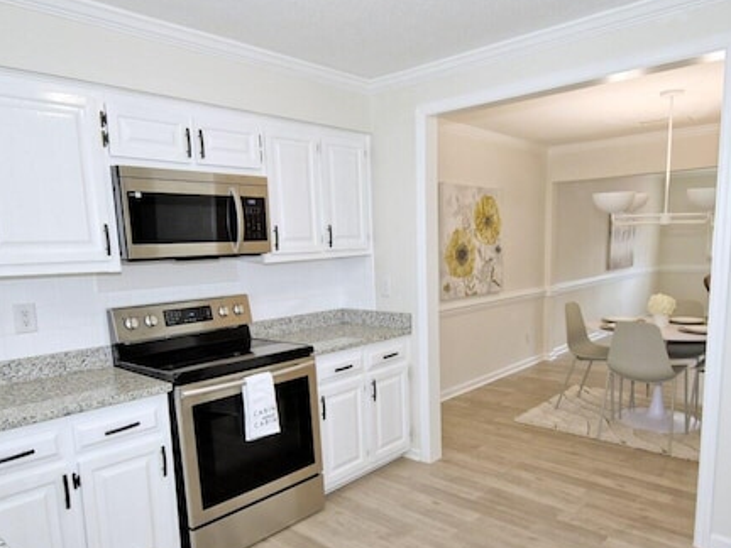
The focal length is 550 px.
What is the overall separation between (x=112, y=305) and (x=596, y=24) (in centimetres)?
269

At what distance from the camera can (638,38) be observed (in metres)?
2.57

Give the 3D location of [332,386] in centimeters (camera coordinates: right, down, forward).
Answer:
(-18, 64, 305)

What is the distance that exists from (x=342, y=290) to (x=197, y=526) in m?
1.93

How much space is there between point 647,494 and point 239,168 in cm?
290

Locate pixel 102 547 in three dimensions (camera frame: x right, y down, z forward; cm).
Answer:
(-106, 111, 217)

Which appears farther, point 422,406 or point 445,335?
point 445,335

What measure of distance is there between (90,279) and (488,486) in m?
2.45

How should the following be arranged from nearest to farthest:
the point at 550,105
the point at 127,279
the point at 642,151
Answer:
the point at 127,279
the point at 550,105
the point at 642,151

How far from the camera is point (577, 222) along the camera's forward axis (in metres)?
6.85

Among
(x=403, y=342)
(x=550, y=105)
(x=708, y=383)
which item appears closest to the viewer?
(x=708, y=383)

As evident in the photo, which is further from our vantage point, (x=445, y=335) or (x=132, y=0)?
(x=445, y=335)

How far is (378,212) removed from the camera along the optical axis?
371 centimetres

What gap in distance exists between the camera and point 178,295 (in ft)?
9.87

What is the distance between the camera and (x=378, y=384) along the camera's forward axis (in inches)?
131

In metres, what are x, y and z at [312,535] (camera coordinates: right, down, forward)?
(-0.27, 1.34, 2.70)

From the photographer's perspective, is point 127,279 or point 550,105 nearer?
point 127,279

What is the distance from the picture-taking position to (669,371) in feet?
11.9

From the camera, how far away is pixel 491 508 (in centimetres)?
290

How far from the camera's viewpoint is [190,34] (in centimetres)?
276

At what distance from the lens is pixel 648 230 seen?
9260mm

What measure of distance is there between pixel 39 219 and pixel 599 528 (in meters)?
2.95

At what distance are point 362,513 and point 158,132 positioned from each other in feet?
7.18
